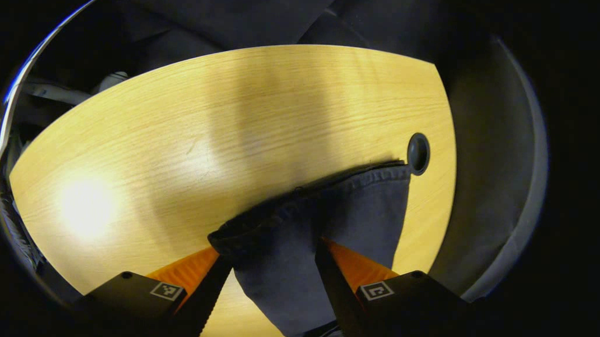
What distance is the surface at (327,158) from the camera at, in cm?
The camera is 16.0 cm from the surface at (327,158).

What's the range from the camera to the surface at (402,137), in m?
Approximately 0.205 m.

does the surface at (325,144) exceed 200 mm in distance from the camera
No.

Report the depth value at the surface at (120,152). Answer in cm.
The surface at (120,152) sits about 8.9 cm away.

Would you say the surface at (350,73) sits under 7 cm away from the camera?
No.

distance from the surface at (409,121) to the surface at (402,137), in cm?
Straight line: 3.3 cm.

